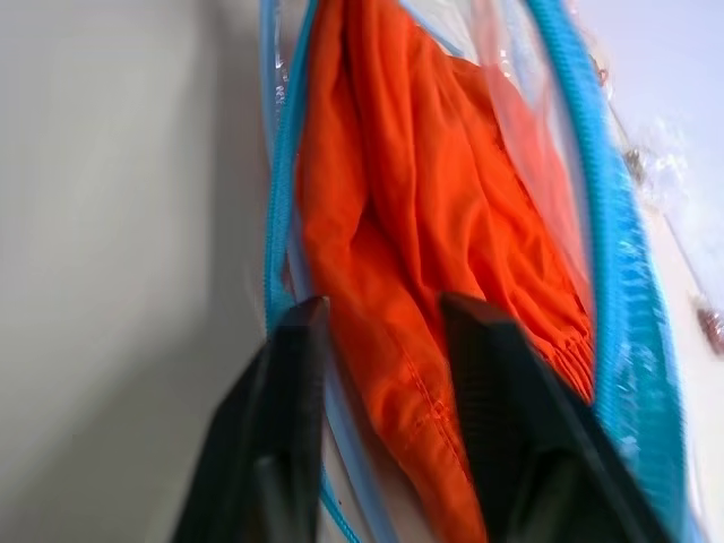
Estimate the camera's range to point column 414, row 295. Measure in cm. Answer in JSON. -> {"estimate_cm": 12.5}
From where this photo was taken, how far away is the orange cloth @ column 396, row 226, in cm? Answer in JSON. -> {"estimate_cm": 12.7}
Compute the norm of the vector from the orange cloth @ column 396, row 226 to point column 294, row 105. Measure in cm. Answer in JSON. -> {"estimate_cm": 4.5}
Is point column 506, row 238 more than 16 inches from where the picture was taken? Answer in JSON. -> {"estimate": false}
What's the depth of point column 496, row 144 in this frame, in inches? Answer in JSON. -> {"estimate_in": 6.6}
